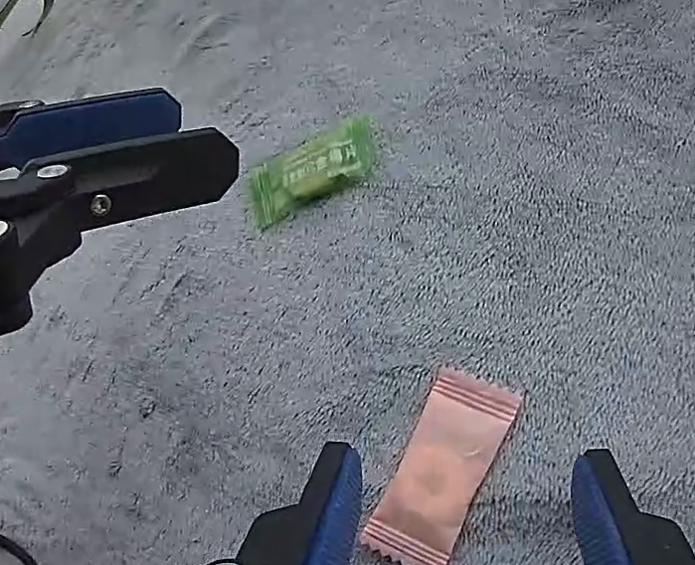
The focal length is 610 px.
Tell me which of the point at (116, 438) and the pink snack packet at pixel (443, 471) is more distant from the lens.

The point at (116, 438).

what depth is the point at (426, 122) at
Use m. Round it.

0.19 meters.

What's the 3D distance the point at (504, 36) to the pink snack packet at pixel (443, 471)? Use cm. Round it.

14 centimeters.

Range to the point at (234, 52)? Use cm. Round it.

26 centimeters.

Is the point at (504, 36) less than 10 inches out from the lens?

Yes.

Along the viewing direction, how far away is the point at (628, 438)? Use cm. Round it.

13 centimeters.

